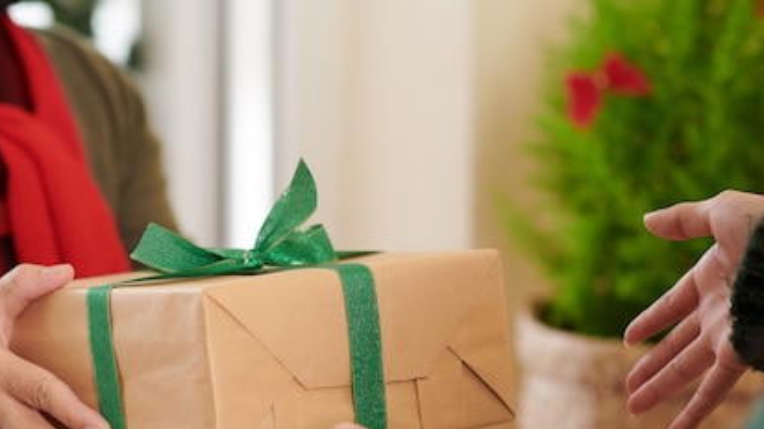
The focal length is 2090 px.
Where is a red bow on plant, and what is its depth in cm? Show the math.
Location: (600, 85)
Endpoints: (568, 104), (637, 69)
Size in pixels = √((637 - 568)² + (104 - 69)²) = 77 px
Real size ≈ 7.8 cm
Distance from the camera = focal length × real size / size in pixels = 2090 × 7.8 / 77 = 211.7 cm
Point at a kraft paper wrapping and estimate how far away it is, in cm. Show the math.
Location: (283, 357)
Endpoints: (21, 354), (509, 346)
Size in pixels = √((509 - 21)² + (354 - 346)²) = 488 px
Real size ≈ 31.7 cm
Distance from the camera = focal length × real size / size in pixels = 2090 × 31.7 / 488 = 135.8 cm
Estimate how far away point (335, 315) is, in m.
1.369
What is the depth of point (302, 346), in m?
1.354
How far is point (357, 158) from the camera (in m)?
2.384
